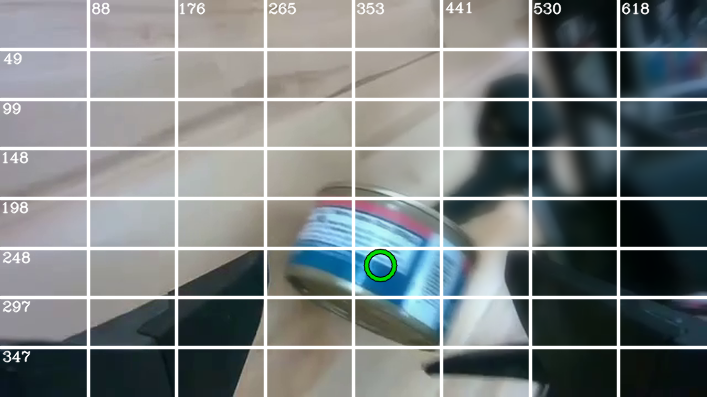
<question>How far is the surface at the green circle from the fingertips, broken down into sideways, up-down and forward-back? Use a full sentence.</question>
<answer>Using the gripper's own axes, the move from the fingertips to the surface at the green circle is 0.1 centimetres to the left, 1.3 centimetres down and 2.2 centimetres forward.</answer>
